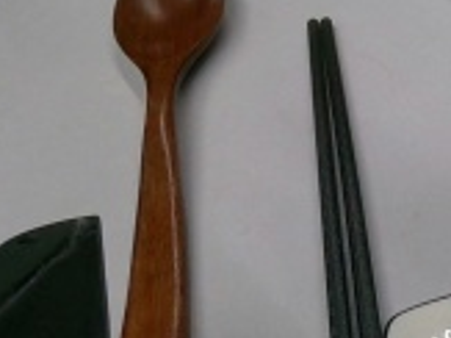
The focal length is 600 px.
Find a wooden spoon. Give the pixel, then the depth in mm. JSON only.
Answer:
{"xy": [161, 161], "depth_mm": 179}

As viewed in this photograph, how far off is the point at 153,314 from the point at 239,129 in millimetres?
69

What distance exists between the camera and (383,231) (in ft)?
0.500

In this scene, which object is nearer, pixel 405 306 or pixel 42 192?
pixel 405 306

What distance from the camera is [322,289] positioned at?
146 millimetres

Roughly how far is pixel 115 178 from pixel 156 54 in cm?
4.6

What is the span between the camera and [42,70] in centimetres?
24.2

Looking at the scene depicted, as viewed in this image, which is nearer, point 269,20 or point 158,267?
point 158,267

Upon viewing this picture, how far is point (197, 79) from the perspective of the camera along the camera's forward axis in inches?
8.49

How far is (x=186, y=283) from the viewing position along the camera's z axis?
0.512ft

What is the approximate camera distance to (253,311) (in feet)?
0.484

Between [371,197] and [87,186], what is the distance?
8.7 cm

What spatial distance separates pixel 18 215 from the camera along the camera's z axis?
192 mm

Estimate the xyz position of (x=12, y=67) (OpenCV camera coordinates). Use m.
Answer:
(-0.079, -0.038, 0.248)

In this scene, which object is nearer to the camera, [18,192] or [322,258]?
[322,258]

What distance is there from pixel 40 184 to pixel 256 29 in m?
0.093

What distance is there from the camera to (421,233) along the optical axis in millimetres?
148

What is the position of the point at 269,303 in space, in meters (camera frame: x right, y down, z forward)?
(0.011, 0.033, 0.147)
